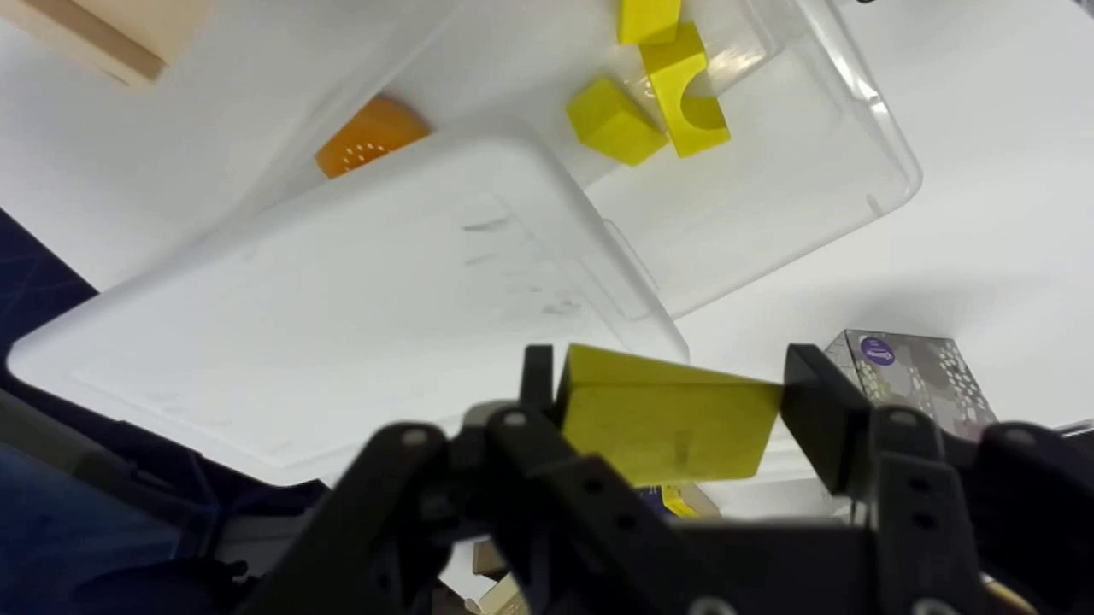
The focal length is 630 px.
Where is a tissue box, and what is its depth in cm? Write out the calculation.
Pixel: (914, 381)
Edges: (837, 337), (988, 402)
Size in pixels = sqrt((988 - 837)^2 + (402 - 337)^2) = 164 px
Physical size ≈ 13.8 cm
Depth = focal length * physical size / size in pixels = 630 * 13.8 / 164 = 53.0 cm
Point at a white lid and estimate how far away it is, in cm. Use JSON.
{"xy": [343, 315], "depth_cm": 31.0}
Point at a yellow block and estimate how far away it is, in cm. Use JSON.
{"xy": [667, 431], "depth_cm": 16.2}
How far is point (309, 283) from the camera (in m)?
0.29
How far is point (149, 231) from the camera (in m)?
0.45
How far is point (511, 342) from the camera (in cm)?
33.2
